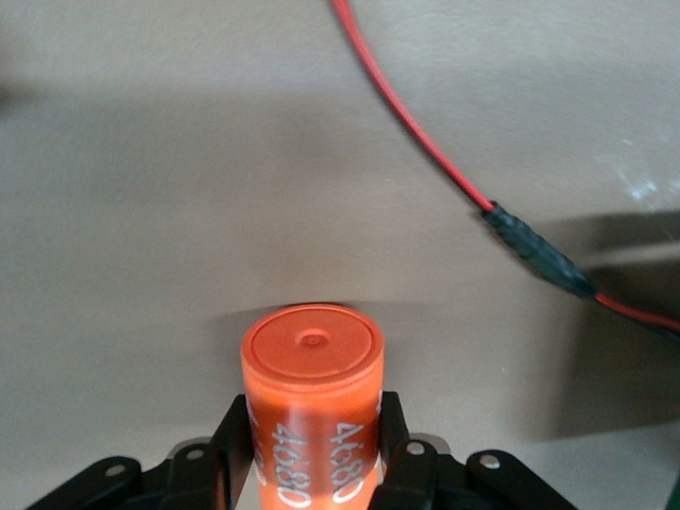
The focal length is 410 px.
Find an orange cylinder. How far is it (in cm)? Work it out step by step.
Location: (312, 358)
Edges: (249, 406), (379, 406)
Span in the image = 379 − 249 = 130 px
Real span ≈ 4.2 cm
Depth = focal length × real span / span in the image = 410 × 4.2 / 130 = 13.2 cm
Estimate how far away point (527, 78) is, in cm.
13.1
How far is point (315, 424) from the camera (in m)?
0.121
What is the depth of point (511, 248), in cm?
15.6
